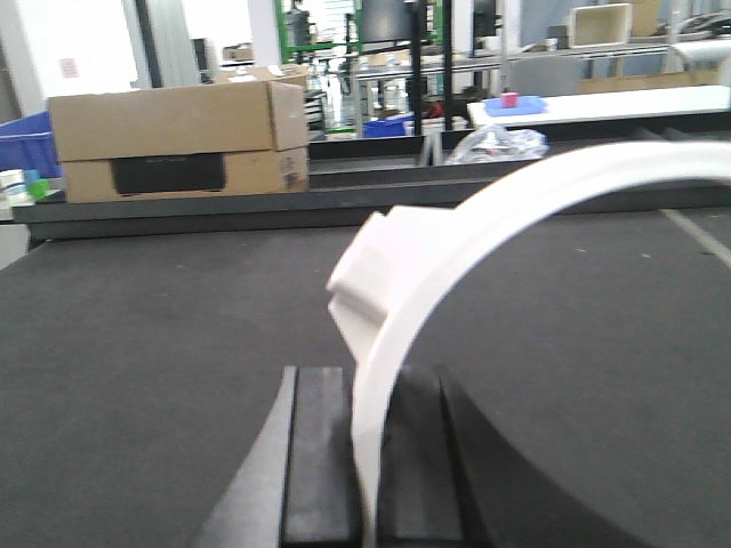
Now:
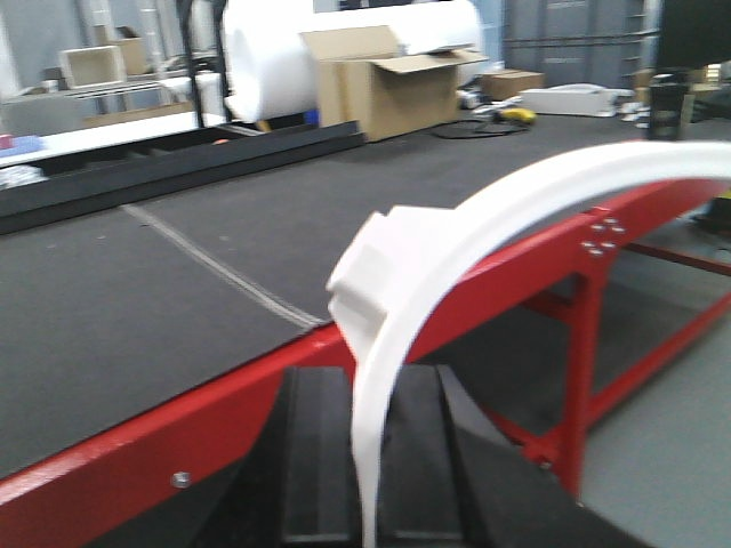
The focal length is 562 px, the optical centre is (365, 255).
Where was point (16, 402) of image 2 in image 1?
[26, 399]
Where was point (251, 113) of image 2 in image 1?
hidden
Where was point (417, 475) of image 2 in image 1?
on the gripper
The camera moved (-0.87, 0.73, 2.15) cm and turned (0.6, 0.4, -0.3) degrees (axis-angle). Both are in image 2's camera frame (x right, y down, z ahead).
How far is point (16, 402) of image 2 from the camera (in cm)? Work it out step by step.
In image 1: (26, 399)
Lens distortion: small
Without the rotation = (26, 399) rotated by (-0.6, -0.4, 0.3) degrees = (19, 404)
Disparity in x = 19 - 16 = 3 px, too small to triangulate
Depth ≈ 65.6 cm
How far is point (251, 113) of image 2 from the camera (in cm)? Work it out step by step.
In image 1: hidden, so can't triangulate
Depth ≈ 206.4 cm
